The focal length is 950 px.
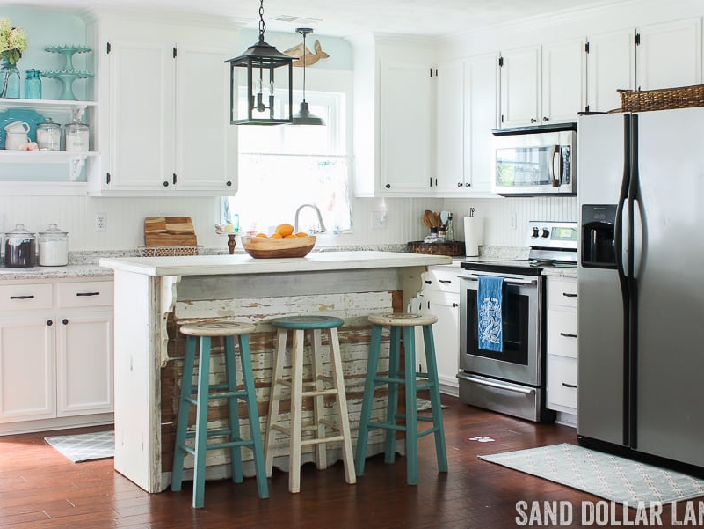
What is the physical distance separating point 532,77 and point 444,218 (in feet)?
4.56

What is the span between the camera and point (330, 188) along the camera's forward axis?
6678 mm

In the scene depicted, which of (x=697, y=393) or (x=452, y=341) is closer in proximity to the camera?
(x=697, y=393)

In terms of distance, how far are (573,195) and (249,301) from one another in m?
2.31

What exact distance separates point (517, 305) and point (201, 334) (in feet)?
7.62

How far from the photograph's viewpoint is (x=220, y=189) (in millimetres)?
5912

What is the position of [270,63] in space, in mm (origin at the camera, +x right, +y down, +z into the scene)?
(-347, -851, 4010)

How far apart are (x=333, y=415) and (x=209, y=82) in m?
2.43

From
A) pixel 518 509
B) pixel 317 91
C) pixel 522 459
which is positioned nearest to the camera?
pixel 518 509

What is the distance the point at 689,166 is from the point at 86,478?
9.96ft

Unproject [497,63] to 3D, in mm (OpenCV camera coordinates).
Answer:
(949, -1304, 6174)

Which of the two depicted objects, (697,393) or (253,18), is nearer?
(697,393)

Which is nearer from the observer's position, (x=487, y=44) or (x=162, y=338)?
(x=162, y=338)

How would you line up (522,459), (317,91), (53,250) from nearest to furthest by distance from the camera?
1. (522,459)
2. (53,250)
3. (317,91)

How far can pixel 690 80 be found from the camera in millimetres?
4962

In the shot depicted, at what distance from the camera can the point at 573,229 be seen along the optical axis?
19.1 ft

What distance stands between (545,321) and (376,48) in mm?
2268

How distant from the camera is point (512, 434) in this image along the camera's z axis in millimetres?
5142

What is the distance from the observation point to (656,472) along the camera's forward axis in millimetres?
4354

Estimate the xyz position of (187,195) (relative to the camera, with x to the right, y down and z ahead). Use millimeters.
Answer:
(-1016, -424, 5830)

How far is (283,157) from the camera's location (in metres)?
6.47

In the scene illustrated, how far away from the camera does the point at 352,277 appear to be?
4.50 metres

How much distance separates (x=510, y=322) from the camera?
18.3 ft
